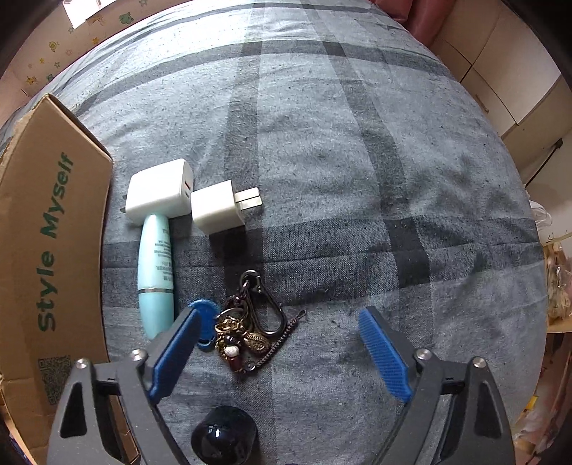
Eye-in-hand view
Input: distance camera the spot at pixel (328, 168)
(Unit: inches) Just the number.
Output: 6.0
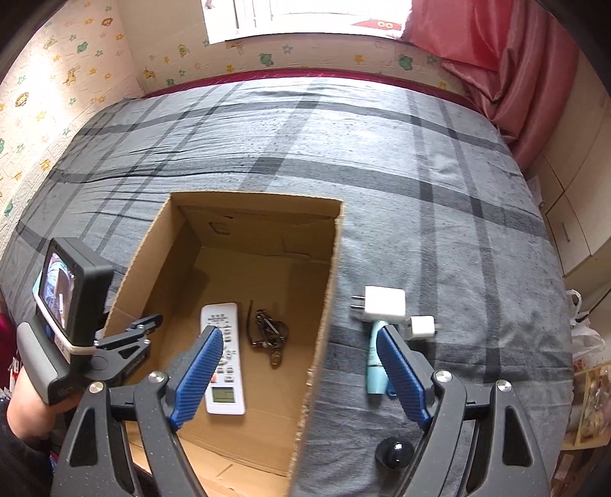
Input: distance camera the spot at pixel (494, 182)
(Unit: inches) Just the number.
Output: 15.0
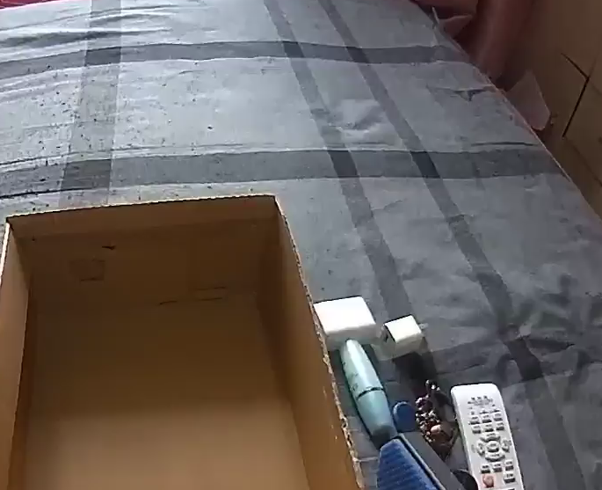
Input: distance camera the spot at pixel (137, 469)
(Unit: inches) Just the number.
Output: 14.2
